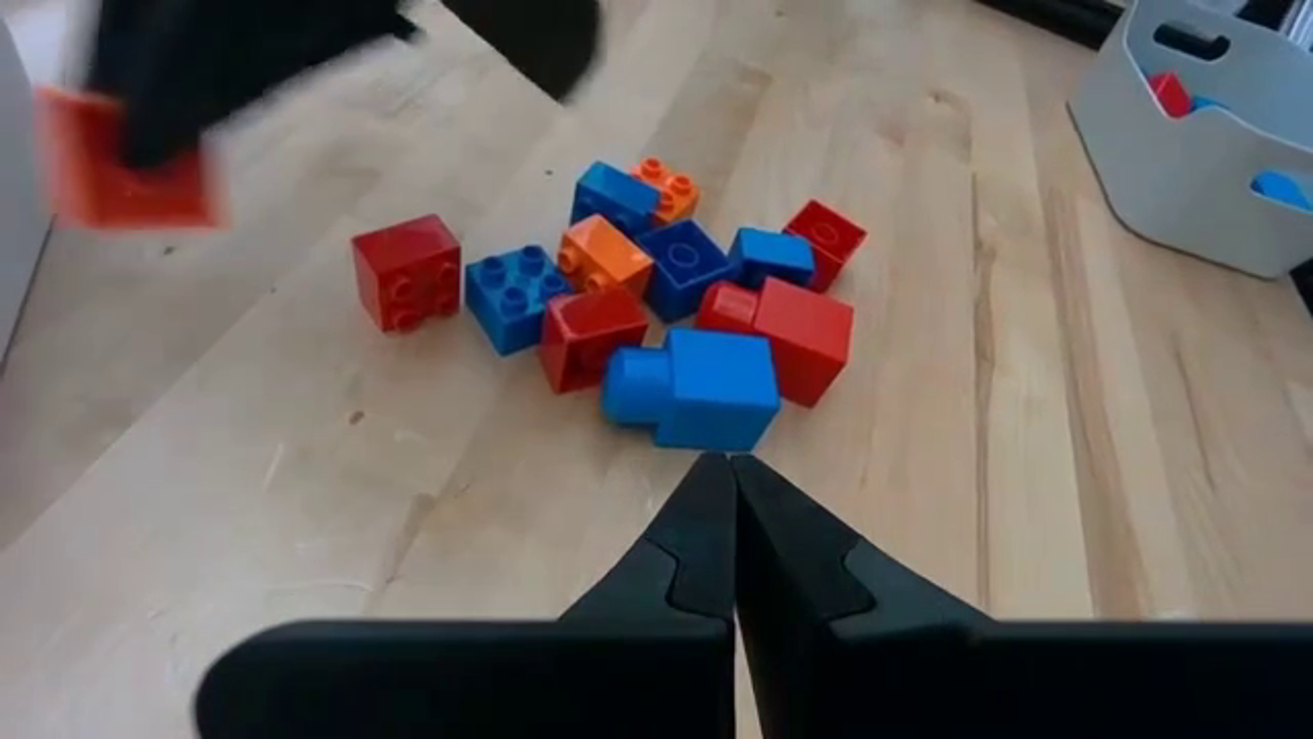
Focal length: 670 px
Operator: Does the red block at pixel (407, 255) sit sideways between the small blue cube at pixel (612, 196) and the image's right edge?
Robot: no
Operator: If the image were wrongly displayed as its mirror image, which way would one look from the small blue cube at pixel (612, 196) to find the red block at pixel (407, 255), left or right?
Robot: right
